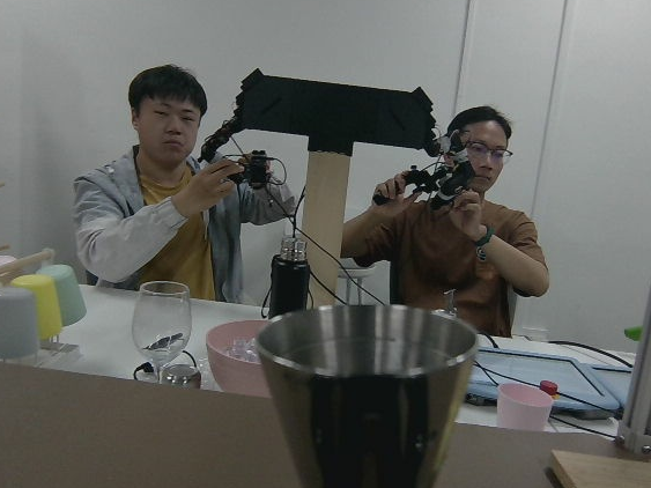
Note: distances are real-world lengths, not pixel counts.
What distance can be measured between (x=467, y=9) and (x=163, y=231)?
6.012 ft

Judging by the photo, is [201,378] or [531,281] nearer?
[201,378]

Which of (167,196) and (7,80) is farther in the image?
(7,80)

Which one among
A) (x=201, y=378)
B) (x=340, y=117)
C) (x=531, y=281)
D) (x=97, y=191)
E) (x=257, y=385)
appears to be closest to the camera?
(x=257, y=385)

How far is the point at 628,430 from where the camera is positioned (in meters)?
0.595

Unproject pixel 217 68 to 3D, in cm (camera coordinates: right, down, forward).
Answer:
(-48.3, -78.7, 239.9)

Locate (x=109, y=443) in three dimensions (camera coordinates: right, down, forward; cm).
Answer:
(-20.0, 18.5, 49.8)

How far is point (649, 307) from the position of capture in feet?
1.893

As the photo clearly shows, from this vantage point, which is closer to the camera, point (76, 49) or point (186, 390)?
point (186, 390)

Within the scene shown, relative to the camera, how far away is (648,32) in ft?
7.813

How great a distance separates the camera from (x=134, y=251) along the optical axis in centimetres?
120.8

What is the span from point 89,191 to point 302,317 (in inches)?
46.49

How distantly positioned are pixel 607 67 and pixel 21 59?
262.3cm

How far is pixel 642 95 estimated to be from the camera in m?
2.426

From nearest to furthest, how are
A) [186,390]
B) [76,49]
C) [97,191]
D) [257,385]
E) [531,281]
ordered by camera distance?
[186,390], [257,385], [97,191], [531,281], [76,49]

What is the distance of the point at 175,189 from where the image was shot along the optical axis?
4.650ft

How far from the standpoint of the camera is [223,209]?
1.440 meters

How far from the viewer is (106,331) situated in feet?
3.416

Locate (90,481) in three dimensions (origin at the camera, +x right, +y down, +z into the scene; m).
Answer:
(-0.193, 0.195, 0.442)

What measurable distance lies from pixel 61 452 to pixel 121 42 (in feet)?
7.499

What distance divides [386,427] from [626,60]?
8.750 feet

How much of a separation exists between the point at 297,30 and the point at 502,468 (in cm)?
220.4

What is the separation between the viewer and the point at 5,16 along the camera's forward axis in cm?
233.9
